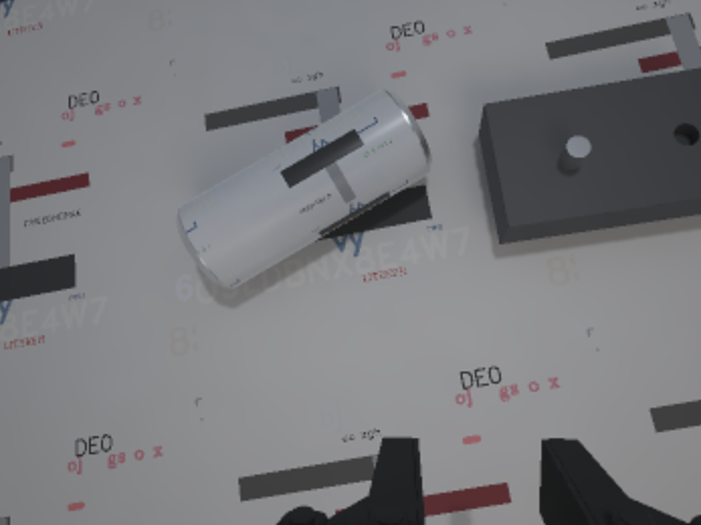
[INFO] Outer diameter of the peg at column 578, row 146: 1.1 cm
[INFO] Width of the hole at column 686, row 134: 1.2 cm
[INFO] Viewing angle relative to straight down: 15°
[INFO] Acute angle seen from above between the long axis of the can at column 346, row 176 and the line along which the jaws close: 30°
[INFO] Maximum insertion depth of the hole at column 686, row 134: 1.0 cm
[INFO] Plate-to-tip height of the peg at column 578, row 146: 1.5 cm
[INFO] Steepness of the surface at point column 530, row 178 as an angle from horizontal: 0°
